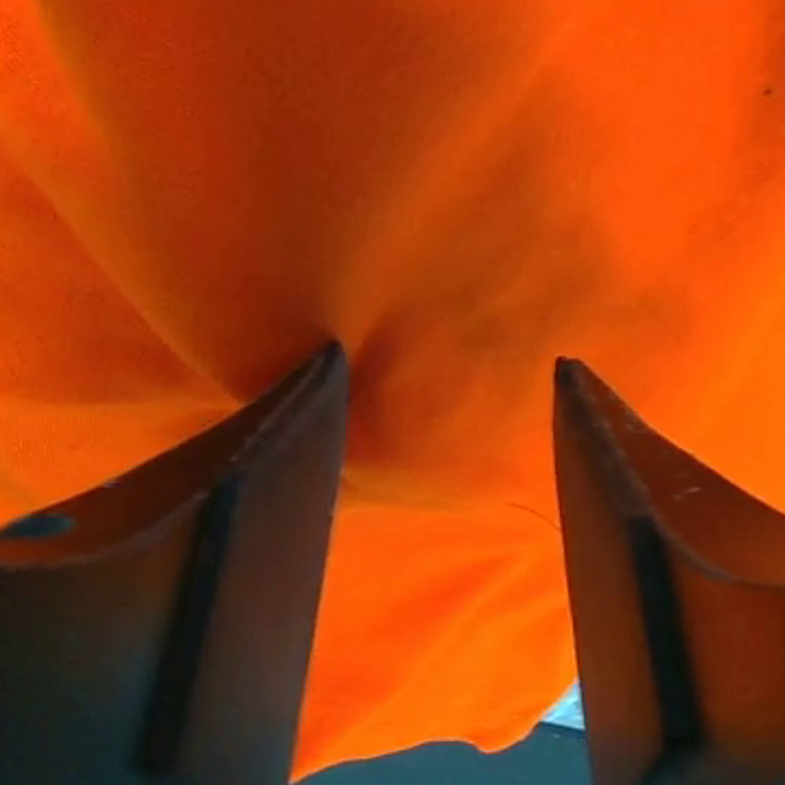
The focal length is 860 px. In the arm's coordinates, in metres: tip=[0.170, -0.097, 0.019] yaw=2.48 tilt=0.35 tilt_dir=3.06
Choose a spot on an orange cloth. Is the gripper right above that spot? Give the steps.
Orange cloth: pixel (740, 77)
Where the gripper would land: (438, 343)
Error right in the image ≈ 0.052 m
Error up in the image ≈ 0.044 m
Image right, in the arm's axes = (cos(yaw), sin(yaw)) = (cos(2.48), sin(2.48)) = (-0.789, 0.614)
Image up, in the arm's axes = (-sin(yaw), cos(yaw)) = (-0.614, -0.789)
Move = error right · image right + error up · image up = 0.052 · (-0.789, 0.614) + 0.044 · (-0.614, -0.789) = (-0.068, -0.003) m
Goal = tip + move = (0.170, -0.097) + (-0.068, -0.003) = (0.102, -0.100) m
Distance to move = √((-0.068)² + (-0.003)²) = 0.068 m
Lined up (within 0.02 m)? 0.068 ≥ 0.02, so no
